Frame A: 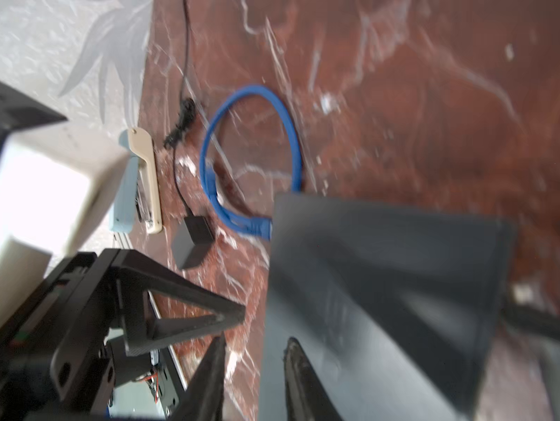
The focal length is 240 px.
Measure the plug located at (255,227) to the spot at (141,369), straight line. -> about 304 mm
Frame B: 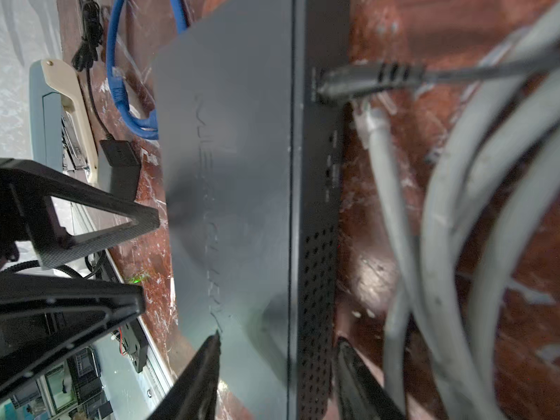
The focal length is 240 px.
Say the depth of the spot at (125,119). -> about 186 mm
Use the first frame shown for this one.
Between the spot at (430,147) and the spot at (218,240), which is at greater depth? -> the spot at (218,240)
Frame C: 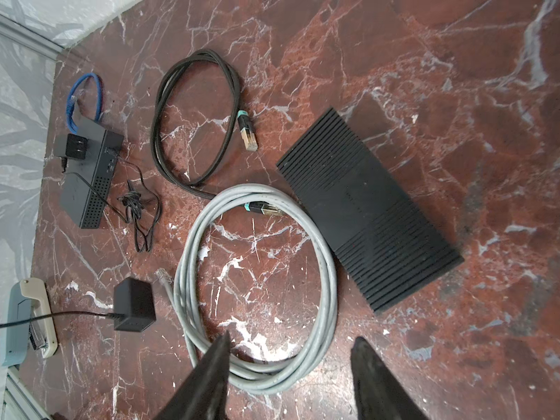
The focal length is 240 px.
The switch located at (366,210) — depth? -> about 171 mm
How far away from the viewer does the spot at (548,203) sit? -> about 142 mm
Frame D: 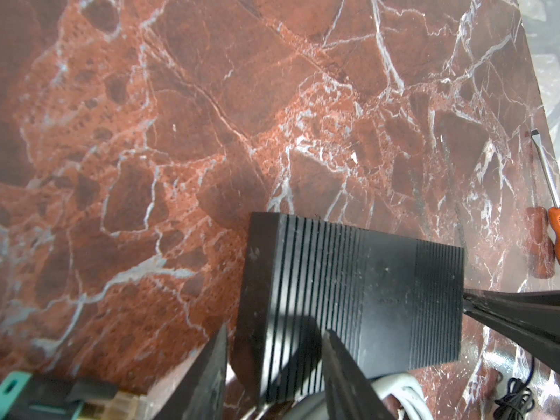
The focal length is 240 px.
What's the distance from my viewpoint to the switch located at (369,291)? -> about 110 mm
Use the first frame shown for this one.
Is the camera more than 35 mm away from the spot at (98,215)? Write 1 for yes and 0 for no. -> 1
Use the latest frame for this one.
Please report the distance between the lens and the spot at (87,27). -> about 83 mm
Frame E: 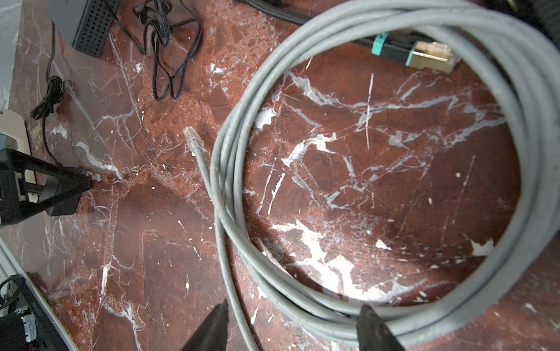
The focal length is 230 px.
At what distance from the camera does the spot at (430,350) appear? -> about 125 mm
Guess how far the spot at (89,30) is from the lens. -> about 280 mm
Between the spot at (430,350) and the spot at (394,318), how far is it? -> about 25 mm
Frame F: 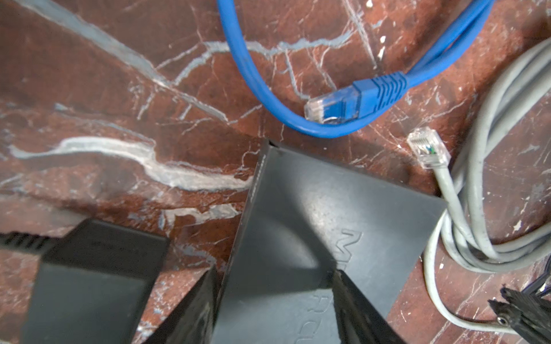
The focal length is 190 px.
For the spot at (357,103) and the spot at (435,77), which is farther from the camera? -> the spot at (435,77)
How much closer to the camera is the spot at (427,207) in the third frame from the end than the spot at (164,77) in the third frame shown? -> 148 mm
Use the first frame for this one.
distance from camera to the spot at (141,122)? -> about 389 mm
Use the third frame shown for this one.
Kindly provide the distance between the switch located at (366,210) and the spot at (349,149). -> about 47 mm
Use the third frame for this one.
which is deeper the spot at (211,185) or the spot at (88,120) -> the spot at (88,120)
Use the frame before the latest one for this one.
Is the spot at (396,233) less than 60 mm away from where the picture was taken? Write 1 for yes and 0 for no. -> 0
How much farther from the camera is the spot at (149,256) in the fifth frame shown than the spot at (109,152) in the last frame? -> 168 mm
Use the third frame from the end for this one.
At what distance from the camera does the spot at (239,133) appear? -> about 111 mm
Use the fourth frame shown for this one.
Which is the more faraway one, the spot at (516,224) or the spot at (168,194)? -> the spot at (516,224)
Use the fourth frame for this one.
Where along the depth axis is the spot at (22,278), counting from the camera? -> about 73 mm
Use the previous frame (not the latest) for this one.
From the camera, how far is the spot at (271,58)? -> about 153 mm
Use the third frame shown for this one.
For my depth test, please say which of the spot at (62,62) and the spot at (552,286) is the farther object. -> the spot at (62,62)
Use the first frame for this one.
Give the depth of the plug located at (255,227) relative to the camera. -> about 188 mm
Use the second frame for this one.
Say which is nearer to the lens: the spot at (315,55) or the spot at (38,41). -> the spot at (315,55)
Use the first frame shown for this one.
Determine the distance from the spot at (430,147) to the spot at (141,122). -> about 429 mm
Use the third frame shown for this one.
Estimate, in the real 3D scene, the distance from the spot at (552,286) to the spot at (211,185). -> about 299 mm
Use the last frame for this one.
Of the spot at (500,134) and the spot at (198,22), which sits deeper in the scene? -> the spot at (500,134)
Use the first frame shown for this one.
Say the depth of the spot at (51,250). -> about 58 mm
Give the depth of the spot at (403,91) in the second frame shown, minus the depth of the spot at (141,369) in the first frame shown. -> -247 mm
